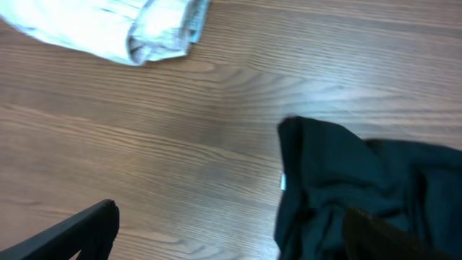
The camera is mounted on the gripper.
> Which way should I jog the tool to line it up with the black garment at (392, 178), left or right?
right
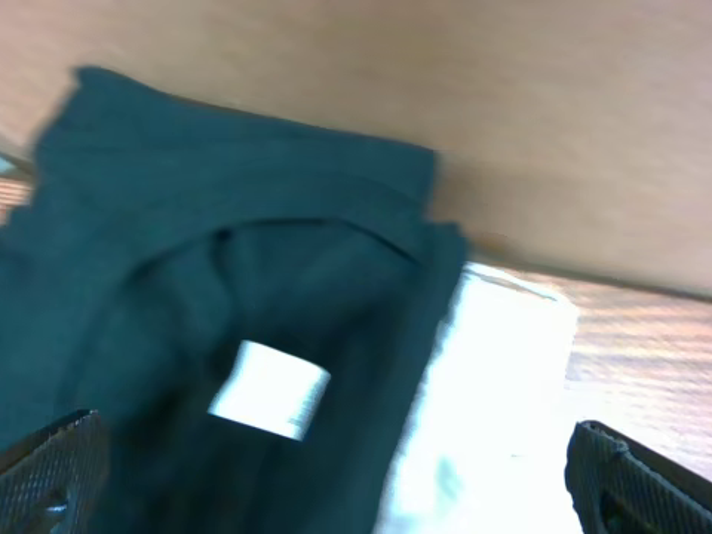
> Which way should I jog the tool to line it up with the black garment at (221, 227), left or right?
left
